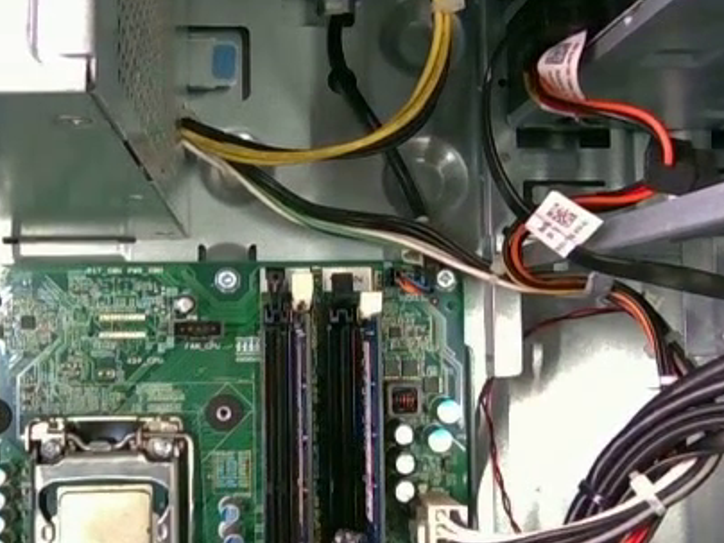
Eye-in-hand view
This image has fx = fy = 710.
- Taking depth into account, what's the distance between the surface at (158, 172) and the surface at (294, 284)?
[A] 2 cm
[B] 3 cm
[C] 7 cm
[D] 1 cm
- C
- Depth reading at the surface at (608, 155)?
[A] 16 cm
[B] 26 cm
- B
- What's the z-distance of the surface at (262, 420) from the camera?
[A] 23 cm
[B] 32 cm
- A
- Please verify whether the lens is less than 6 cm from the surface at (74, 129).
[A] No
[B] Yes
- A
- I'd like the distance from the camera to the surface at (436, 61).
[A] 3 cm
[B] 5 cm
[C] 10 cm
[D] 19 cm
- D
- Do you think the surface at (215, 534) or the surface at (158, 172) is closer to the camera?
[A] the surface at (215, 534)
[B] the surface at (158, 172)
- B
